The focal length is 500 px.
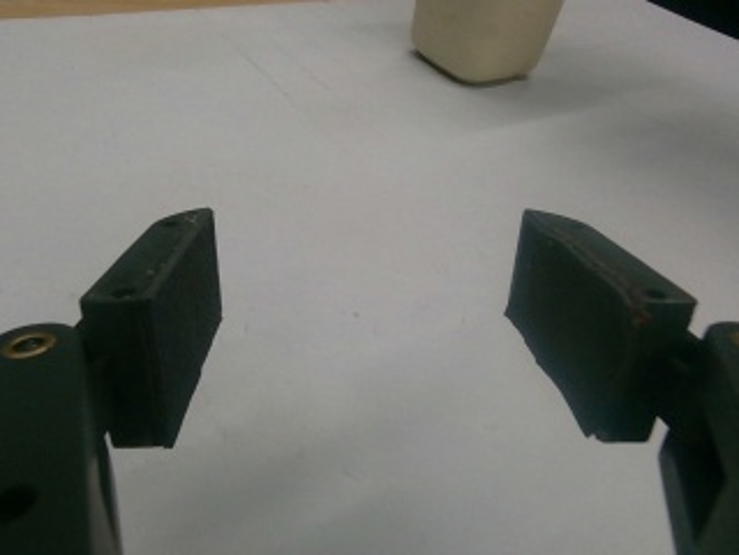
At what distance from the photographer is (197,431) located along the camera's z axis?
0.153 meters

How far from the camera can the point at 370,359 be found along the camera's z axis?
18.3cm

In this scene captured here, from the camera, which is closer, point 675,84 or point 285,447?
point 285,447

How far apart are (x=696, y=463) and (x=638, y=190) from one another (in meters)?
0.266

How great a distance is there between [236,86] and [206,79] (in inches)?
0.79

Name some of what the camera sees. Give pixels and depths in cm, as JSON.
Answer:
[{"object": "cup", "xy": [486, 40], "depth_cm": 33.9}]

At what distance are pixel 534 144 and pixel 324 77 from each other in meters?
0.146

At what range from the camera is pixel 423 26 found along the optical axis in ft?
1.194

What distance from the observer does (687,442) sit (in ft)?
0.243

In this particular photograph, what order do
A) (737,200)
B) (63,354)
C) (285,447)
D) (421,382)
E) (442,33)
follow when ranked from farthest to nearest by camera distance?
(442,33) → (737,200) → (421,382) → (285,447) → (63,354)

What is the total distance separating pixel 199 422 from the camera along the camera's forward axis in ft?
0.509

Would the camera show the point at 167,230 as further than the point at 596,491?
No

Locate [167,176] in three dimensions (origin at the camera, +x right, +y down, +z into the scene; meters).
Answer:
(-0.098, -0.049, 0.237)

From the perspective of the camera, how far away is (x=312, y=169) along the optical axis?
0.261 metres

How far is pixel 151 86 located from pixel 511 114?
0.234 m

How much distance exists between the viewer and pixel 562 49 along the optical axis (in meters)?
0.453

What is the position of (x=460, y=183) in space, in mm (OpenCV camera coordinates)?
(49, -51, 275)

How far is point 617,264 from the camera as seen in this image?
3.46 inches
